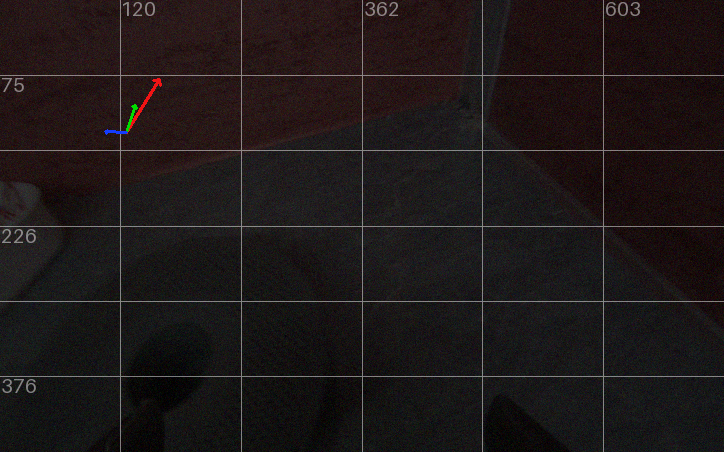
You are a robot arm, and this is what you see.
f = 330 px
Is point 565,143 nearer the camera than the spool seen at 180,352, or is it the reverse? spool seen at 180,352
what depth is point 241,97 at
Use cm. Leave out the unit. 43.8
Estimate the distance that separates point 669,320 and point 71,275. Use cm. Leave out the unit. 54.6
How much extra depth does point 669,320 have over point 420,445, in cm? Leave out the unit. 5.3
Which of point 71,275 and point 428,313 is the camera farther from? point 71,275
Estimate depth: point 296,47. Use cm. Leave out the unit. 42.3
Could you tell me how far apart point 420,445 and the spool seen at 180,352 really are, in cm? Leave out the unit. 17.5
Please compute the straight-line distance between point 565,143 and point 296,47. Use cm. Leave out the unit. 34.3
